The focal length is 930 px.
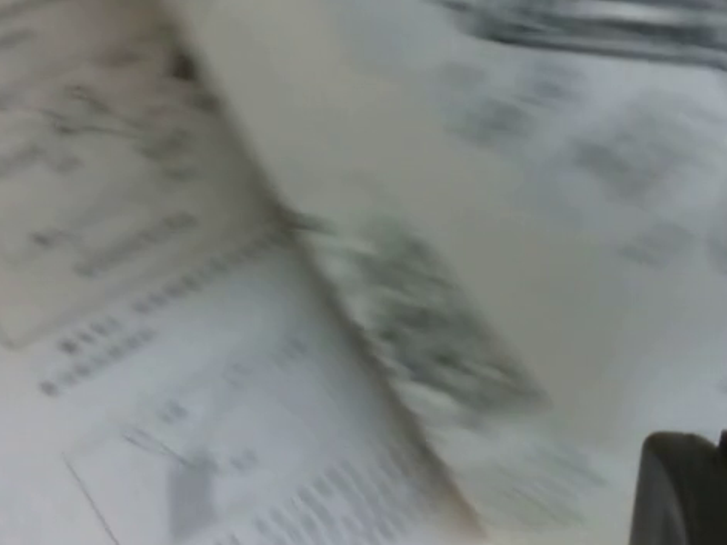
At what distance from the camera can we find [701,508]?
92 mm

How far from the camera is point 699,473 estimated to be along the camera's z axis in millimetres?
99

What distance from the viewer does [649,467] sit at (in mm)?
109

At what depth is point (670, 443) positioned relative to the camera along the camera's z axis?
10.8 centimetres
